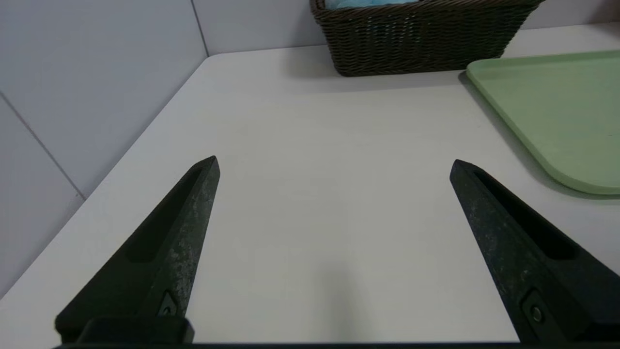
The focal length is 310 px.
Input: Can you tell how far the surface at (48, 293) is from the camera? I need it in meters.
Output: Estimated at 0.22 meters.
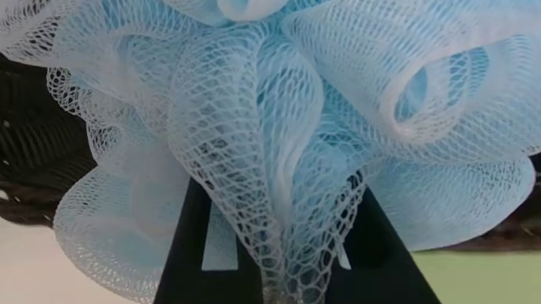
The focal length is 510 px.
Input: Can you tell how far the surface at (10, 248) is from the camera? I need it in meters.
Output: Estimated at 0.30 meters.
